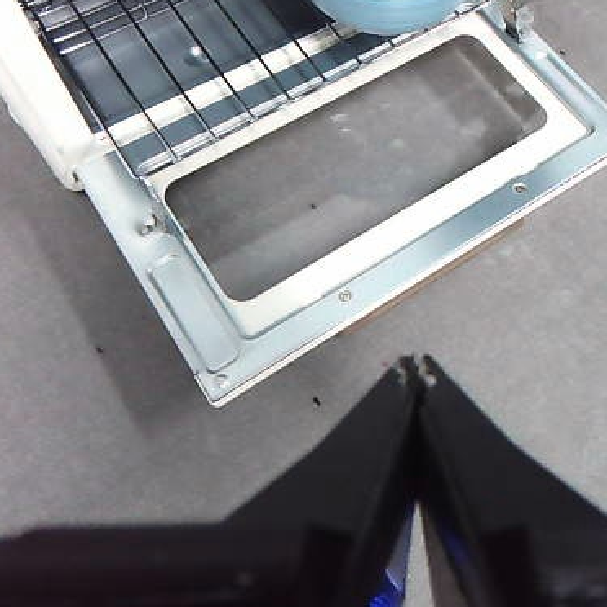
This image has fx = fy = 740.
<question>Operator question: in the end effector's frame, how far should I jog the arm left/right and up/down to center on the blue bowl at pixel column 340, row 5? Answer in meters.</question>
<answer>0.040 meters left / 0.046 meters up.</answer>
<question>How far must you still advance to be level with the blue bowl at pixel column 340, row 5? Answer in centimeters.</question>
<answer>29.9 centimeters.</answer>
